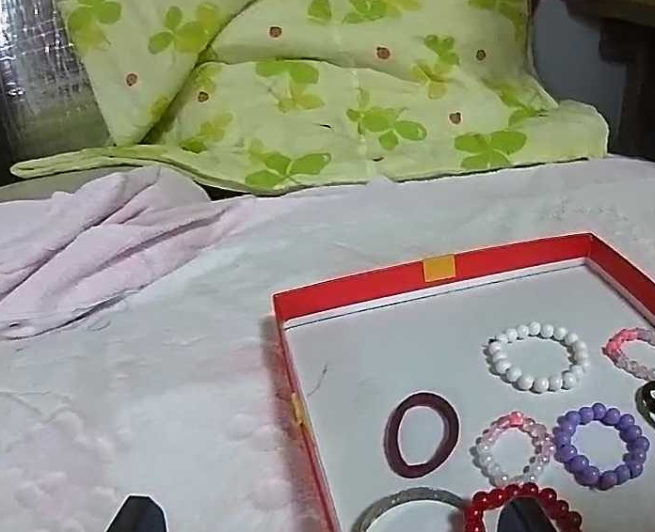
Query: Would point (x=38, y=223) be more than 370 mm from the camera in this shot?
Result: yes
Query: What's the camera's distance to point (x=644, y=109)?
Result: 1044 mm
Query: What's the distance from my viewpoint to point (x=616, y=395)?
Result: 315 mm
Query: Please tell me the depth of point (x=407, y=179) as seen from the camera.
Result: 686 mm
